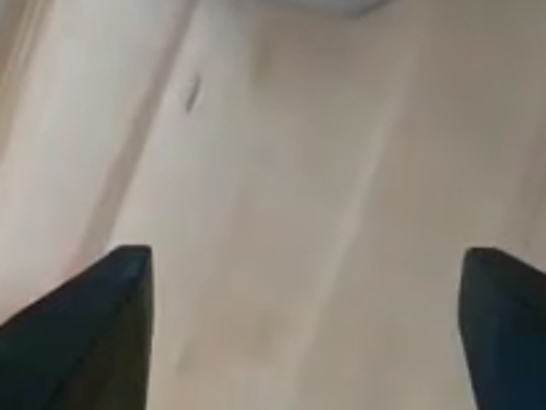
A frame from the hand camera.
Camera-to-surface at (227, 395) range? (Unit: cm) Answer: About 31.4 centimeters.
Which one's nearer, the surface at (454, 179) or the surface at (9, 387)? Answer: The surface at (9, 387).
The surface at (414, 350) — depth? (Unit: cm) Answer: About 29.3 centimeters.
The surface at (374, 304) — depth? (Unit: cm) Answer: About 29.9 centimeters.
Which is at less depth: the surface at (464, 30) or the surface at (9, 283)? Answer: The surface at (464, 30).
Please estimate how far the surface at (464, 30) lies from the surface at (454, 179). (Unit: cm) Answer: About 5.1 centimeters.
